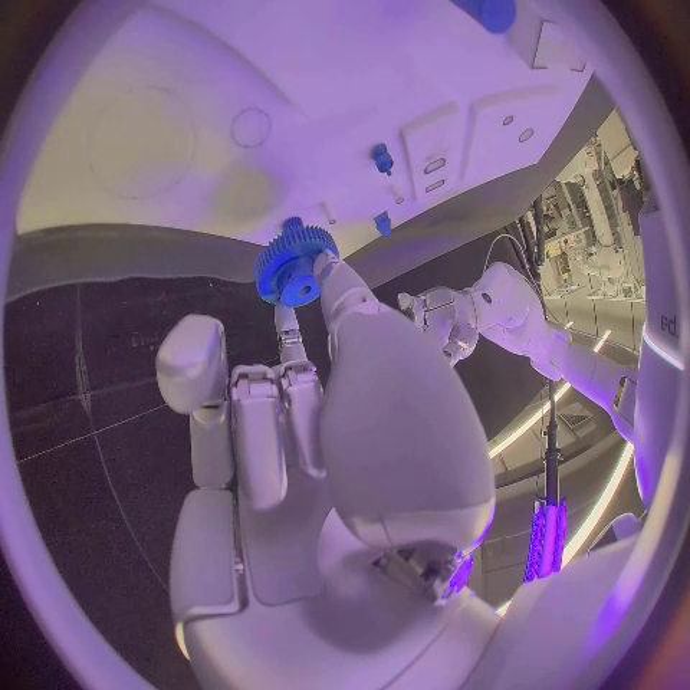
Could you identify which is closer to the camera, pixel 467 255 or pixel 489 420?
pixel 467 255

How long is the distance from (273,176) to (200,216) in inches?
2.46

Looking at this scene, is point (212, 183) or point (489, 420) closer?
point (212, 183)

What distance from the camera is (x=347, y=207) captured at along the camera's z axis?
19.1cm

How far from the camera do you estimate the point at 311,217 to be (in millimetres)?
184

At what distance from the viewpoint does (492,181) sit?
0.19 meters

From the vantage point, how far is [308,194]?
151 mm

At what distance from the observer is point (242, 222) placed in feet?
0.48

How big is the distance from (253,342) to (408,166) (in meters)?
0.70

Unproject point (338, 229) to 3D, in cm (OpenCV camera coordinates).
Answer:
(0.0, -11.6, 22.7)

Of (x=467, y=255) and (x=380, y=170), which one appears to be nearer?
(x=380, y=170)

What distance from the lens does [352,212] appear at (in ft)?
0.67

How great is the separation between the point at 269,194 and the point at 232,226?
4.3 cm

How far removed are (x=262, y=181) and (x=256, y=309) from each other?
0.67 m

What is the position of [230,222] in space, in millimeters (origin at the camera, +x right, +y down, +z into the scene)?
(-92, -85, 139)

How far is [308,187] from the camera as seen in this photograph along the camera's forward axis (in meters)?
0.14

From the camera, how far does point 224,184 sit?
103mm

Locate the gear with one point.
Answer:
(292, 266)
